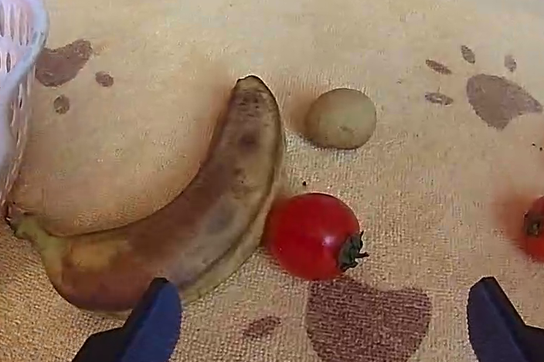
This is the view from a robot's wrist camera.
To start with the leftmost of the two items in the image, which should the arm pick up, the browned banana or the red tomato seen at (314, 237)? the browned banana
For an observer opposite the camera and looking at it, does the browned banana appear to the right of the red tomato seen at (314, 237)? yes
